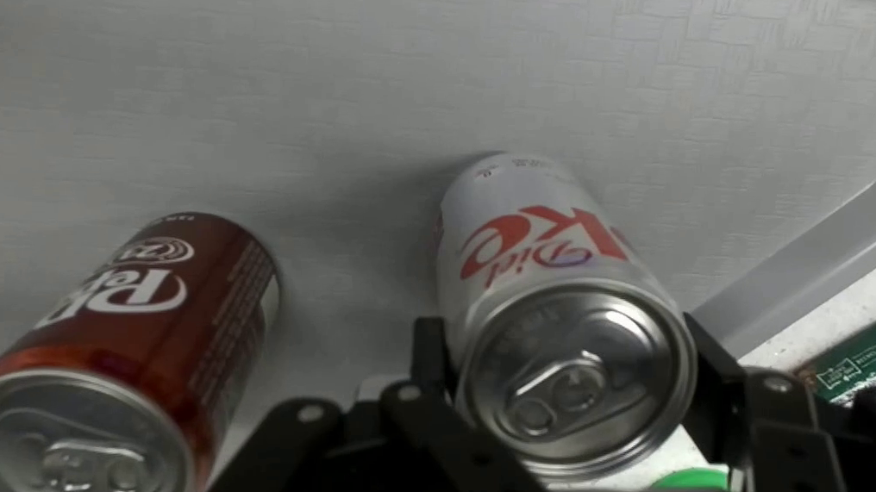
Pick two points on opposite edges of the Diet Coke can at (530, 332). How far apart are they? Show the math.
Actual size ~ 5.3 cm
Endpoints: (456, 391), (632, 253)
Apparent size = sqrt((632 - 456)**2 + (391 - 253)**2) = 224 px
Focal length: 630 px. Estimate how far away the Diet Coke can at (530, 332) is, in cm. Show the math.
Distance = focal length * actual size / apparent size = 630 * 5.3 / 224 = 14.9 cm
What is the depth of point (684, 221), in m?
0.236
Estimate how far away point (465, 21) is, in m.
0.204
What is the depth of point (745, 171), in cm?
22.9
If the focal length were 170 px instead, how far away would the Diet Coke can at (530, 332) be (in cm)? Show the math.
Distance = focal length * actual size / apparent size = 170 * 5.3 / 224 = 4.0 cm
